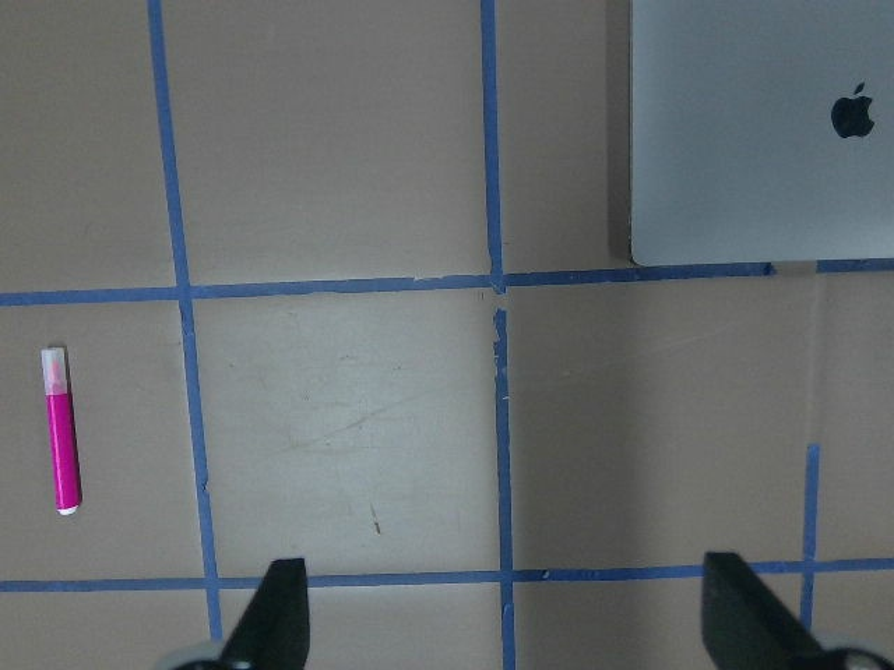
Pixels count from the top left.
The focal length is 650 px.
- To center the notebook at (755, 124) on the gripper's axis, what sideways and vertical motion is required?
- To center the notebook at (755, 124) on the tool axis, the gripper moves 20.1 centimeters to the right and 17.5 centimeters up.
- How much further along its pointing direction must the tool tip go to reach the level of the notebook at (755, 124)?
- It's 31.2 centimeters.
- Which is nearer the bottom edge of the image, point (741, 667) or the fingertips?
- Point (741, 667) is closer to the bottom edge than the fingertips.
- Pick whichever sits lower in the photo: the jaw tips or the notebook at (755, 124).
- In the photo, the jaw tips appear lower than the notebook at (755, 124).
